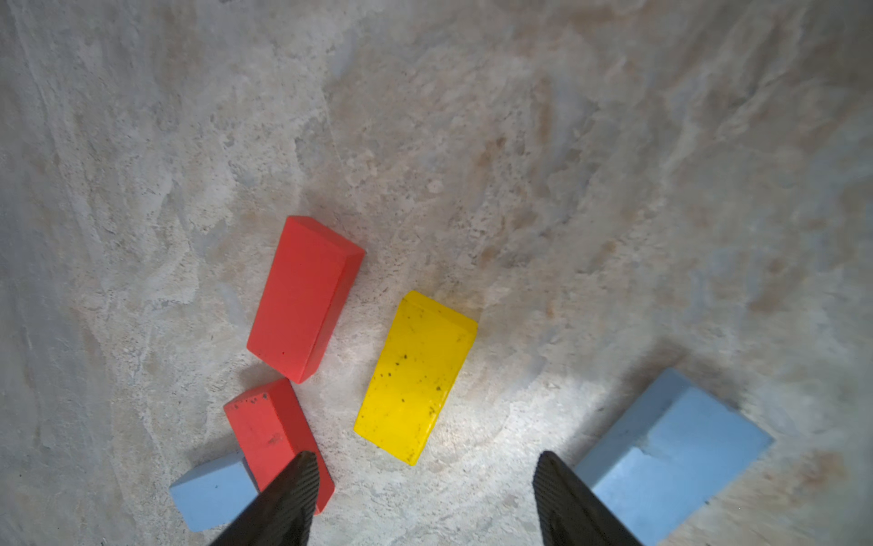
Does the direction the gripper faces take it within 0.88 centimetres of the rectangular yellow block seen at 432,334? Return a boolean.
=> False
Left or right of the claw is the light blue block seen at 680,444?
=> Right, that's it.
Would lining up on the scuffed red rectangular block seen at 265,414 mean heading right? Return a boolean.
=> False
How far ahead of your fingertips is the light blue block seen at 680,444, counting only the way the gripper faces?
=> Still 0.7 centimetres.
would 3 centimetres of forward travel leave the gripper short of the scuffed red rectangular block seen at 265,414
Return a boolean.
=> True
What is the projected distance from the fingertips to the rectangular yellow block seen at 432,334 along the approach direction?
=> That'd be 3.3 centimetres.
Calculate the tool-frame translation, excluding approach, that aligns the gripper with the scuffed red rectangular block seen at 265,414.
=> It's 7.5 centimetres left and 2.6 centimetres down in the gripper's frame.
